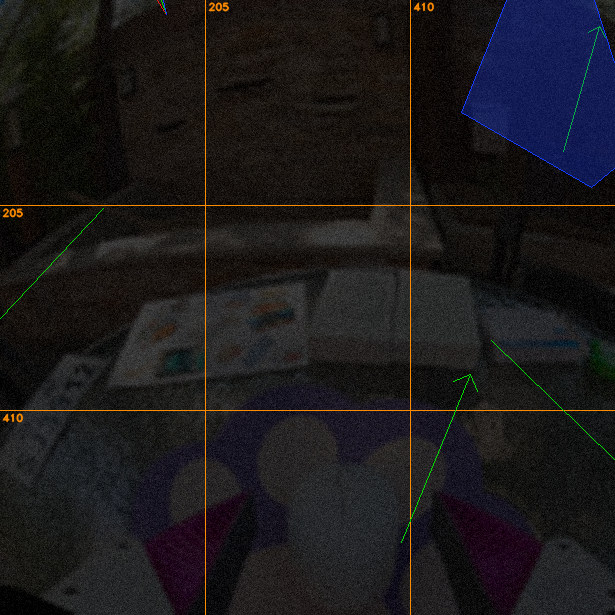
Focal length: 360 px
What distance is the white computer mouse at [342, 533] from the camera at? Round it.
About 15 cm
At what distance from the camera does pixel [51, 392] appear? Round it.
About 33 cm
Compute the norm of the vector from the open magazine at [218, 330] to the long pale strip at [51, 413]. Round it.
About 21 cm
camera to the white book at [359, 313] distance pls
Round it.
About 34 cm
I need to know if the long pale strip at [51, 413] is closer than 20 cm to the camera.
Nope
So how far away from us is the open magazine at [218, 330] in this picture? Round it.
About 39 cm
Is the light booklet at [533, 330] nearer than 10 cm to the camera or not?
Nope
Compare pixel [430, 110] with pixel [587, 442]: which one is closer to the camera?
Pixel [587, 442]
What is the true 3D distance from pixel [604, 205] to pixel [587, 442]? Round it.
About 114 cm
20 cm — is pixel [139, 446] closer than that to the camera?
Nope
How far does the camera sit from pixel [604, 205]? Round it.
About 89 cm
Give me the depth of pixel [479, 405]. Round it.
About 26 cm
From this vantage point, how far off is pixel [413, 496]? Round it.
About 21 cm
